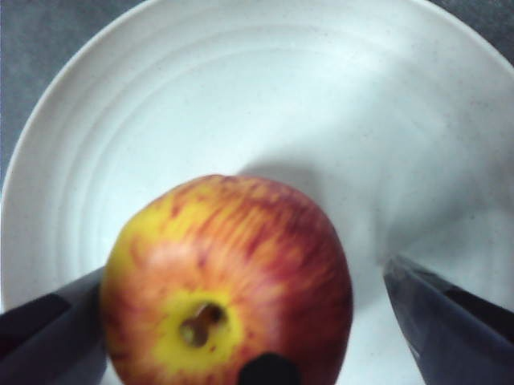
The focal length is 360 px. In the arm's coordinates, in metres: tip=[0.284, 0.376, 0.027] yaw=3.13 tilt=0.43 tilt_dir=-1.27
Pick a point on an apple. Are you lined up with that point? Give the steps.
Apple: at (229, 281)
Where the gripper would land: (263, 261)
Gap right in the picture: about 0.000 m
Gap up in the picture: about 0.004 m
Picture right, in the arm's axes = (cos(yaw), sin(yaw)) = (cos(3.13), sin(3.13)) = (-1.000, 0.012)
Picture up, in the arm's axes = (-sin(yaw), cos(yaw)) = (-0.012, -1.000)
Move = gap right * picture right + gap up * picture up = 0.000 * (-1.000, 0.012) + 0.004 * (-0.012, -1.000) = (0.000, -0.004) m
New position = tip + move = (0.284, 0.376) + (0.000, -0.004) = (0.284, 0.372) m
Length of the move = sqrt(0.000^2 + (-0.004)^2) = 0.004 m
Lined up (within 0.02 m)? 0.004 < 0.02, so yes
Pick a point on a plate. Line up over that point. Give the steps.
Plate: at (240, 96)
Where the gripper would land: (263, 261)
Gap right in the picture: about -0.011 m
Gap up in the picture: about 0.063 m
Picture right, in the arm's axes = (cos(yaw), sin(yaw)) = (cos(3.13), sin(3.13)) = (-1.000, 0.012)
Picture up, in the arm's axes = (-sin(yaw), cos(yaw)) = (-0.012, -1.000)
Move = gap right * picture right + gap up * picture up = -0.011 * (-1.000, 0.012) + 0.063 * (-0.012, -1.000) = (0.010, -0.063) m
New position = tip + move = (0.284, 0.376) + (0.010, -0.063) = (0.294, 0.313) m
Length of the move = sqrt(0.010^2 + (-0.063)^2) = 0.064 m
Lined up to begin with (within 0.02 m)? 0.064 >= 0.02, so no
